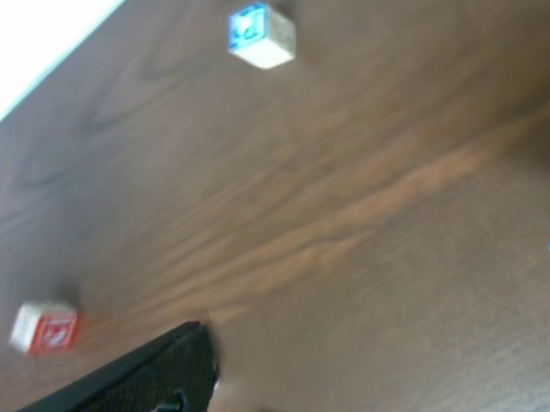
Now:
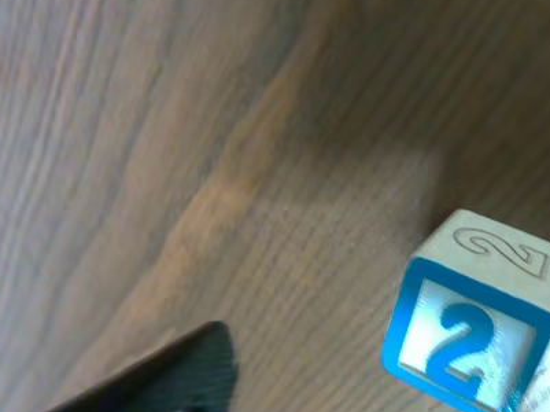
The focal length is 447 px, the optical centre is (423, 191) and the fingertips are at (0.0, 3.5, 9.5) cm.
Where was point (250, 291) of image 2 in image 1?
[445, 220]
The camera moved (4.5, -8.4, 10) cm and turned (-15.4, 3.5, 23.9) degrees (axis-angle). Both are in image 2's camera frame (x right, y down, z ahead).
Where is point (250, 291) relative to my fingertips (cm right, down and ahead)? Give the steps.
Match in image 1: (445, 220)
Lens distortion: small
Without the rotation = (445, 220) rotated by (15.4, -3.5, -23.9) degrees = (403, 96)
Disparity in y = 96 − 291 = -195 px
Pixels from centre = 96 − 191 = -95 px
Depth = (focal length × move down − pixels from centre × move ahead) / disparity = (447 × (-8.4) − (-95) × 10) / (-195) = (-3754.8 − (-950)) / (-195) = -2804.8 / (-195) = 14.4 cm
Right of the camera = (x − centre x) × depth / focal length = (250 − 423) × 14.4 / 447 = -5.6 cm
Down from the camera = (y − centre y) × depth / focal length = (291 − 191) × 14.4 / 447 = 3.2 cm
From the fingertips = (right, down, depth) − fingertips = (-5.6, 3.2, 14.4) − (0.0, 3.5, 9.5) = (-5.6, -0.3, 4.9) cm
Is that point where the fingertips would close? no
